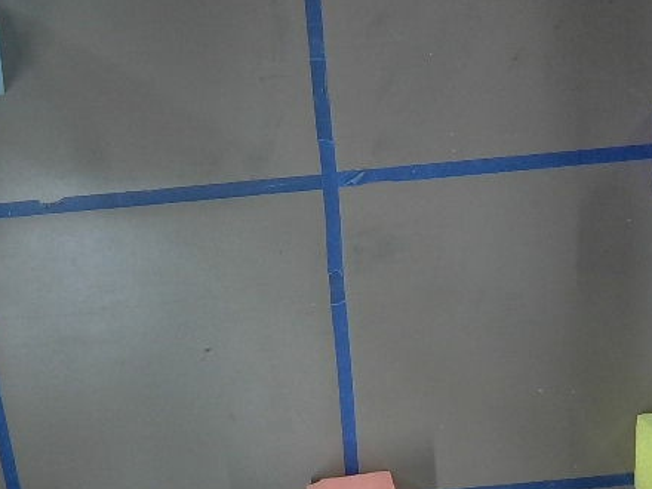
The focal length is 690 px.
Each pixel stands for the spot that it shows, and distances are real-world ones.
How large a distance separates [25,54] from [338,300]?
9.92 inches

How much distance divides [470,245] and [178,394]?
225 millimetres

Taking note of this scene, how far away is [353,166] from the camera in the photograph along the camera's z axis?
0.448 m

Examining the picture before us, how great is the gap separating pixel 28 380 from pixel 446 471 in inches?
11.88

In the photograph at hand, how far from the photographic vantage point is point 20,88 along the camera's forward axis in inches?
17.06

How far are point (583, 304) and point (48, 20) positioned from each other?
392 millimetres

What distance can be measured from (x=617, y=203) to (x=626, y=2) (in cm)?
12.6

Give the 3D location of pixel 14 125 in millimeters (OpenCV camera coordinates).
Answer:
(-198, -76, 438)

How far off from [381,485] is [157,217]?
0.783 feet

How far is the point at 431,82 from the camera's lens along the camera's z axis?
439 millimetres

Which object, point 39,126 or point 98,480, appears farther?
point 98,480

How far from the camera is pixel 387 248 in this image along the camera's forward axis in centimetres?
45.9

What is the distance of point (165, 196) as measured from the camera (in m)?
0.448

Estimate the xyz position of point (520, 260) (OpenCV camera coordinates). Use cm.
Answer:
(13.1, 1.1, 46.3)

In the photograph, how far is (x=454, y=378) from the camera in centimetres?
47.9

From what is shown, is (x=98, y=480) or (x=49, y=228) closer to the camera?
(x=49, y=228)

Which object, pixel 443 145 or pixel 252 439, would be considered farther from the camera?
pixel 252 439

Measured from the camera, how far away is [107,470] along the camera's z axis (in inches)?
19.17

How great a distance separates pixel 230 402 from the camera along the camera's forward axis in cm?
47.9

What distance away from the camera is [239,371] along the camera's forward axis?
474 millimetres

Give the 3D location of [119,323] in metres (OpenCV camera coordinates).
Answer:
(-0.140, 0.054, 0.465)
